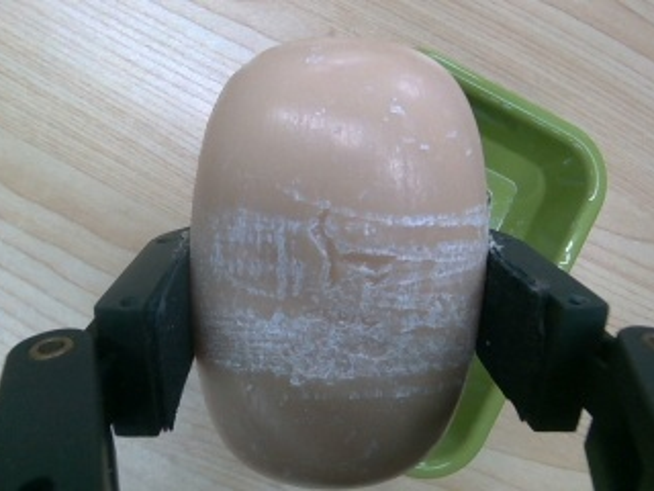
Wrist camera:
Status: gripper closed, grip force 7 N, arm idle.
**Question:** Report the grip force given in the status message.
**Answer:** The grip force is 7 N.

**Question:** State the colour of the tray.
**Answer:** Green

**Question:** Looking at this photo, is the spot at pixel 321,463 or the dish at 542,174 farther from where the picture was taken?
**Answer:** The dish at 542,174

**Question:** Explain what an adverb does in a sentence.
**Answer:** An adverb modifies a verb, an adjective or another adverb, often telling how, when or where.

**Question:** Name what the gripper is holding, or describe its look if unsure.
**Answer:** A tan, rounded, soap-like object

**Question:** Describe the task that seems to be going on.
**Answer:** The gripper seems to be picking up a smooth oval object from a tray or placing it there.

